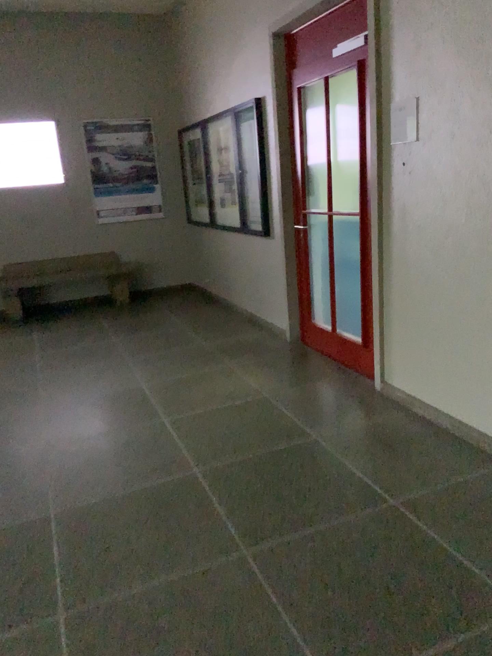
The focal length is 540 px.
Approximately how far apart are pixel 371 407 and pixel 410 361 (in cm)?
36

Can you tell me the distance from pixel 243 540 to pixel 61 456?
1295mm

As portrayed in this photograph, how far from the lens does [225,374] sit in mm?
4023

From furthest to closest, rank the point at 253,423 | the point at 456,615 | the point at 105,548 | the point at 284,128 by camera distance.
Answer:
the point at 284,128
the point at 253,423
the point at 105,548
the point at 456,615

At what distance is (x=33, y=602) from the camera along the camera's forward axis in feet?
6.34

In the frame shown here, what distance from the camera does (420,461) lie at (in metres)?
2.63

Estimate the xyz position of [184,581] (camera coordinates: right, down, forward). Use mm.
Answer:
(-219, 947, 1975)

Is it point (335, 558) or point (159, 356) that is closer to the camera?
point (335, 558)

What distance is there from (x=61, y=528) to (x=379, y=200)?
2.39 m

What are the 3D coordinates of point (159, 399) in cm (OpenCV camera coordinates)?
(-58, 53, 366)

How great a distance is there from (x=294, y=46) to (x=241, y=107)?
37.2 inches

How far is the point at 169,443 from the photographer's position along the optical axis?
9.99 feet

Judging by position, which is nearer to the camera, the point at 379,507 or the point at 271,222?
the point at 379,507

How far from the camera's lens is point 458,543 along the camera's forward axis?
204 cm

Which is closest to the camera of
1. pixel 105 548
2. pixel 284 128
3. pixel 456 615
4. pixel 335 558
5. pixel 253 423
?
pixel 456 615

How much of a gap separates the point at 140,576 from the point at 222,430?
1.20m

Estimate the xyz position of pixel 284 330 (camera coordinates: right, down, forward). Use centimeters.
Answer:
(34, 8, 464)

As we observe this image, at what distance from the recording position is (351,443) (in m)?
2.86

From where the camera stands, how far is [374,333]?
3512mm

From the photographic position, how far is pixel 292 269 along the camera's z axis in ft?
14.5

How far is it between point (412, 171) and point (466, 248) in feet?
1.83

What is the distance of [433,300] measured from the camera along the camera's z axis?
9.48 ft
